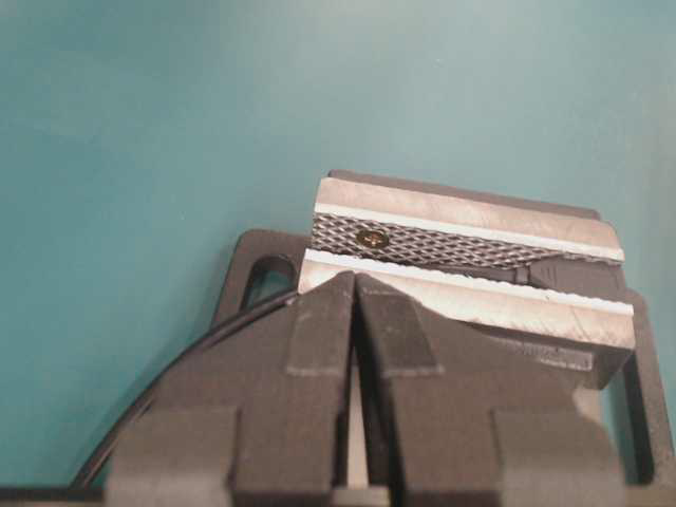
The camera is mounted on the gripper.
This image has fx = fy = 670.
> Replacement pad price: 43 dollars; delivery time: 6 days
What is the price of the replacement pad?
The replacement pad costs 43 dollars.
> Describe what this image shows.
A dark two-fingered gripper reaches toward a grey block with shiny metal strips and a mesh-patterned groove, resting by a dark slotted frame on a teal surface.
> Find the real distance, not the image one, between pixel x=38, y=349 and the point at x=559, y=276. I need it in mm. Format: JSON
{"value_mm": 182}
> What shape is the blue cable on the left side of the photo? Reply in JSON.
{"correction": "the cable is black, not blue", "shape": "gently curved"}
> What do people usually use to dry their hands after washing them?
A towel
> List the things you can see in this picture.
A dark gripper, a grey metal-edged block with a mesh strip and a screw, a dark frame with slots, a black cable and a teal surface.
